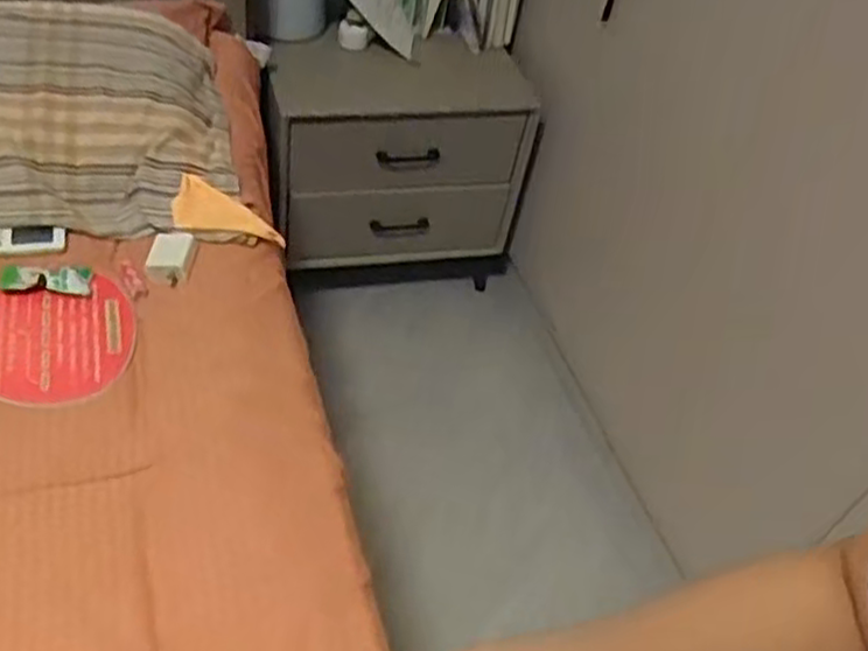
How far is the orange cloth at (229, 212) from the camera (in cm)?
116.3
